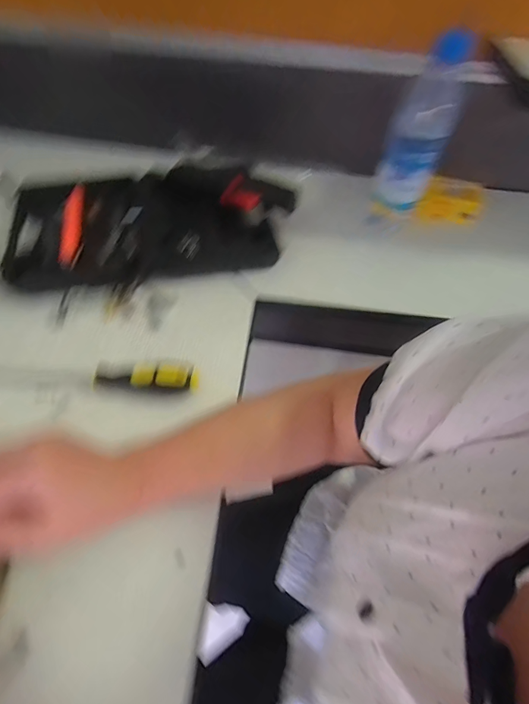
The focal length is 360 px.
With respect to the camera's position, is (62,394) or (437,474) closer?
(437,474)

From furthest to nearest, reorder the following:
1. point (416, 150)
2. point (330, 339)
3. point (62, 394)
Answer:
point (330, 339), point (416, 150), point (62, 394)

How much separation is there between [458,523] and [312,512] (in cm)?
34.9

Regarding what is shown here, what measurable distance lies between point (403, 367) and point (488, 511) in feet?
0.35

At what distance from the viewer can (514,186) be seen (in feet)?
1.98

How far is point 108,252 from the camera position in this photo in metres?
0.46

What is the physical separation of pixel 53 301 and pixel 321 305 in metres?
0.32

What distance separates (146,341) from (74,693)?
0.988 ft

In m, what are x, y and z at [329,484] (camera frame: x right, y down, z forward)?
(0.097, 0.198, 0.534)

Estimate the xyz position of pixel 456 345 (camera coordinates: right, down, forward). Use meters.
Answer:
(0.150, -0.005, 0.279)

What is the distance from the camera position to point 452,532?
20.9cm

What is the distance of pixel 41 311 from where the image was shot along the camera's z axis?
412mm

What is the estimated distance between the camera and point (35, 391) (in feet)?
1.20

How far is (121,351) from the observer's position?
404mm

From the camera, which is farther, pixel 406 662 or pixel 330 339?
pixel 330 339

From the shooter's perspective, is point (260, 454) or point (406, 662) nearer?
point (406, 662)

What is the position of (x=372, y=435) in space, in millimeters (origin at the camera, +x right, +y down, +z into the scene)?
(81, 63, 267)

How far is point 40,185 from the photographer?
51.5 cm

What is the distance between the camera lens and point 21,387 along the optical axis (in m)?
0.37

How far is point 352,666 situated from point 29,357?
39.7 centimetres

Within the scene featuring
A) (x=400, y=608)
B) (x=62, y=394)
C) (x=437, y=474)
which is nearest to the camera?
(x=400, y=608)

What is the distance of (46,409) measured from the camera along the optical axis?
358 millimetres

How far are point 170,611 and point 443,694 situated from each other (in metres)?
0.21
